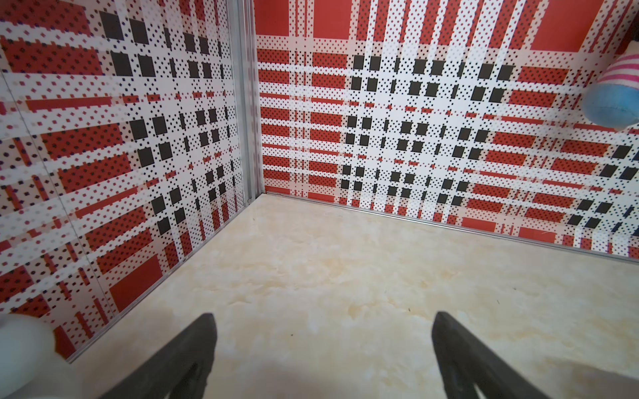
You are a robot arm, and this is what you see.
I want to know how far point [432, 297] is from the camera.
Roughly 29.8 centimetres.

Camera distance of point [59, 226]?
Roughly 22.2 centimetres.

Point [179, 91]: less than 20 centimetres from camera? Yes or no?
No.

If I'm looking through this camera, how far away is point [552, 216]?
I'd estimate 46.4 centimetres.

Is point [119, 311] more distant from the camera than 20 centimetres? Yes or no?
Yes.

